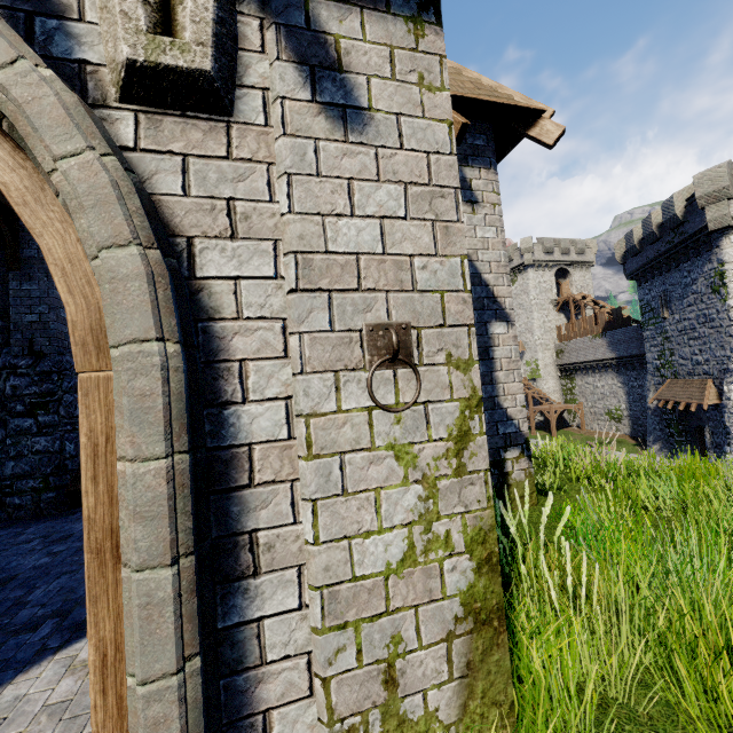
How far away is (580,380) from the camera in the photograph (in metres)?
41.3

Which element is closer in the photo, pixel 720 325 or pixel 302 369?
pixel 302 369

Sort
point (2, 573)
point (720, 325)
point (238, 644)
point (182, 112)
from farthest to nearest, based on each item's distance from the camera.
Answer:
1. point (720, 325)
2. point (2, 573)
3. point (182, 112)
4. point (238, 644)

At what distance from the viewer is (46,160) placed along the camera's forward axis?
1.28 meters

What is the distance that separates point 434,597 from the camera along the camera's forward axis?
1734mm

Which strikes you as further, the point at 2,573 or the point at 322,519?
the point at 2,573

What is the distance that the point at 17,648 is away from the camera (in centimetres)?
321

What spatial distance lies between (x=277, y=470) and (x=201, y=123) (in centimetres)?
160

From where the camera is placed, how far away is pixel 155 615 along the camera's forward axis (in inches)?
48.0

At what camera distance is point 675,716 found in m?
2.11

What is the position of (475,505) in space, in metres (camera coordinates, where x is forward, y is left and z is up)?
(1.84, -0.55, -0.70)

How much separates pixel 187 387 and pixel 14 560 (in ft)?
20.9

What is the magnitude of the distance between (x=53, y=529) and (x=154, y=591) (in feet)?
24.5

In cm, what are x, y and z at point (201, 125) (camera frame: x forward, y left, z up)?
(165, 75, 109)

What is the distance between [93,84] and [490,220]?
17.3 ft

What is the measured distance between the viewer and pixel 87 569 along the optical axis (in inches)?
56.6

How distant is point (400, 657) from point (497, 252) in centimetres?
541

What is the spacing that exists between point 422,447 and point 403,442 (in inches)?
3.9

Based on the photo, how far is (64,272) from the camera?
4.94 feet

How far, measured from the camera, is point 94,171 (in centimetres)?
128

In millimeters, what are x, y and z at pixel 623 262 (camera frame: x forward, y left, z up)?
(29375, -20608, 8308)

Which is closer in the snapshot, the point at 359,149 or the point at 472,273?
the point at 359,149

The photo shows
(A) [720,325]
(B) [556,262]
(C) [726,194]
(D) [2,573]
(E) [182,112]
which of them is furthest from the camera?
(B) [556,262]
